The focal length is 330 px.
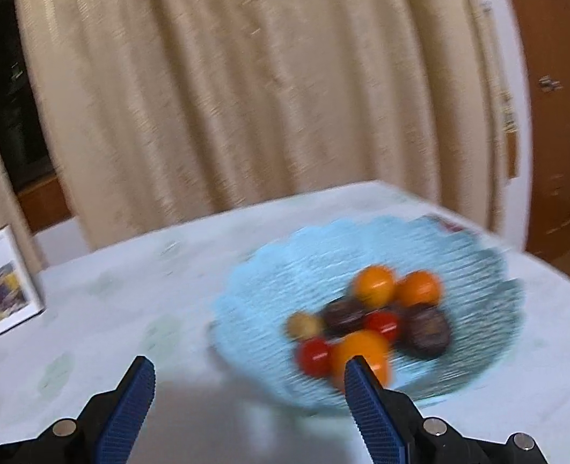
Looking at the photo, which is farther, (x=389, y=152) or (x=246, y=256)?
(x=389, y=152)

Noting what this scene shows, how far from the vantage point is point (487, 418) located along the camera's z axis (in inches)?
5.83

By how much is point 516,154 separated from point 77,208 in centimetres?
141.3

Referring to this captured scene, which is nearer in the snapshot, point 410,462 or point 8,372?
point 410,462

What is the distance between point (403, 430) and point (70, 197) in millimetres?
713

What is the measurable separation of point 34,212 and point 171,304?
0.619 metres

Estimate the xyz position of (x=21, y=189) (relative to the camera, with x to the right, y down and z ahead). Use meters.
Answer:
(-0.672, -0.138, 0.654)

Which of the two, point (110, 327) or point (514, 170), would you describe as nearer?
point (110, 327)

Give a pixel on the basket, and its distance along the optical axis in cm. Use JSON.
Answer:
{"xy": [266, 291], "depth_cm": 27.0}

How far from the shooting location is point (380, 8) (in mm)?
671

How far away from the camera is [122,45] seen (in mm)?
508

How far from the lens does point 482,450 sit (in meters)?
0.062

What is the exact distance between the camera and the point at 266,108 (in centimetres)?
69.1

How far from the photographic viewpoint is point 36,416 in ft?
0.638

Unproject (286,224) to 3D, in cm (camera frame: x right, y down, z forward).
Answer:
(0.3, -1.1, 48.0)

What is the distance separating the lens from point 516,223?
46.13 inches

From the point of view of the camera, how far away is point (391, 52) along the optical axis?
718mm

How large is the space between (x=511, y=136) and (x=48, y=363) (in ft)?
4.602
